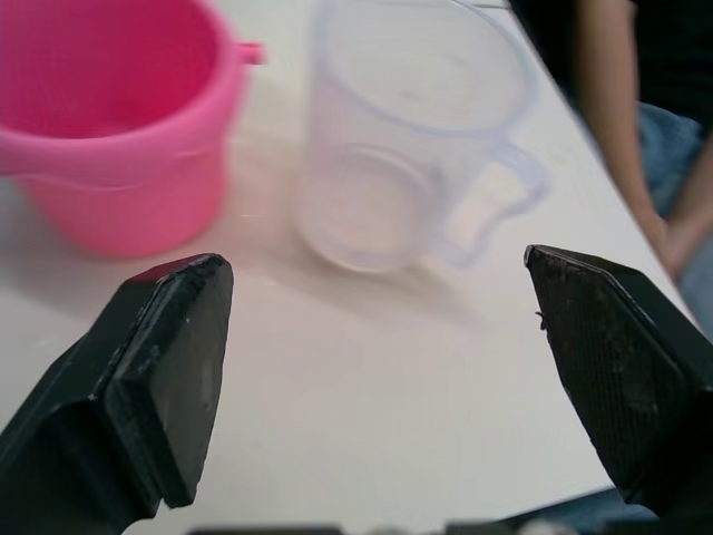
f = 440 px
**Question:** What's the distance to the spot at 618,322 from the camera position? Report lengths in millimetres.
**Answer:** About 67 millimeters from the camera.

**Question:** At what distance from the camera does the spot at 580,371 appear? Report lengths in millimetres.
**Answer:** Somewhere near 79 millimeters.

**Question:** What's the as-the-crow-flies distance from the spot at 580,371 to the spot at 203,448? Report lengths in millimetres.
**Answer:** Close to 68 millimeters.

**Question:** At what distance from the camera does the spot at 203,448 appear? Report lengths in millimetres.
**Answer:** Close to 74 millimeters.

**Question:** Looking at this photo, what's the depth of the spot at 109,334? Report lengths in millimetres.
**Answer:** I'd say 61 millimeters.

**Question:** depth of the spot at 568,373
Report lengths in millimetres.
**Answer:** 84 millimeters or so.

